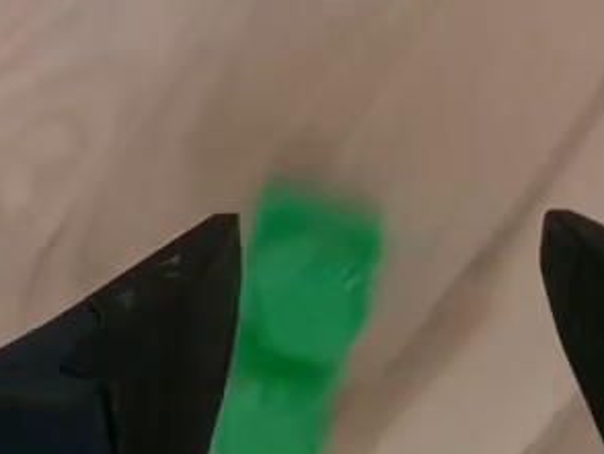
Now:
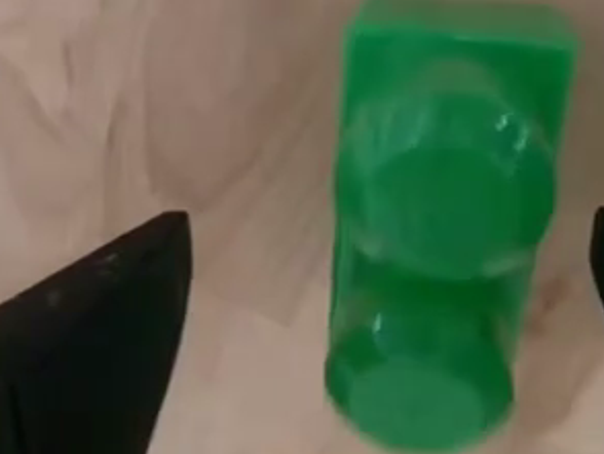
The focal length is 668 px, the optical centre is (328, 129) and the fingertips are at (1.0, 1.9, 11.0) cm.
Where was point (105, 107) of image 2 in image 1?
[57, 215]
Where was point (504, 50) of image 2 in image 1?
[348, 231]
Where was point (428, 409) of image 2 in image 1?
[278, 449]
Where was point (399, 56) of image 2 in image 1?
[288, 225]
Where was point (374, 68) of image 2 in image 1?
[273, 229]
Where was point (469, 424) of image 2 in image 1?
out of view
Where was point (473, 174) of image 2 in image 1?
[323, 296]
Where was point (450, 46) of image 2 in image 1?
[320, 223]
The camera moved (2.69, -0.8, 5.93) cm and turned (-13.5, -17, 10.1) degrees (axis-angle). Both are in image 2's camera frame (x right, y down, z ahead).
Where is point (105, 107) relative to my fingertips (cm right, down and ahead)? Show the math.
Match in image 1: (57, 215)
Lens distortion: small
With the camera's turn undone = (57, 215) rotated by (13.5, 17, -10.1) degrees = (274, 82)
Disparity in x = 274 - 105 = 169 px
Pixels from centre = 274 - 328 = -54 px
Depth = (focal length * move right - pixels from centre * move ahead) / disparity = (668 * 2.69 - (-54) * 5.93) / 169 = (1796.92 - (-320.22)) / 169 = 2117.14 / 169 = 12.5 cm
Right of the camera = (x - centre x) * depth / focal length = (105 - 328) * 12.5 / 668 = -4.2 cm
Down from the camera = (y - centre y) * depth / focal length = (107 - 129) * 12.5 / 668 = -0.4 cm
Offset = (right, down, depth) - fingertips = (-4.2, -0.4, 12.5) - (1.0, 1.9, 11.0) = (-5.2, -2.3, 1.5) cm
Between the fingers? no
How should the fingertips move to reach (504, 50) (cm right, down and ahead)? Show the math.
Match in image 1: (348, 231)
Lens distortion: small
With the camera's turn undone = (348, 231) rotated by (13.5, 17, -10.1) degrees = (558, 50)
Disparity in x = 558 - 504 = 54 px
Pixels from centre = 558 - 328 = 230 px
Depth = (focal length * move right - pixels from centre * move ahead) / disparity = (668 * 2.69 - 230 * 5.93) / 54 = (1796.92 - 1363.9) / 54 = 433.02 / 54 = 8.0 cm
Right of the camera = (x - centre x) * depth / focal length = (504 - 328) * 8.0 / 668 = 2.1 cm
Down from the camera = (y - centre y) * depth / focal length = (50 - 129) * 8.0 / 668 = -0.9 cm
Offset = (right, down, depth) - fingertips = (2.1, -0.9, 8.0) - (1.0, 1.9, 11.0) = (1.1, -2.8, -3.0) cm
Between the fingers? no
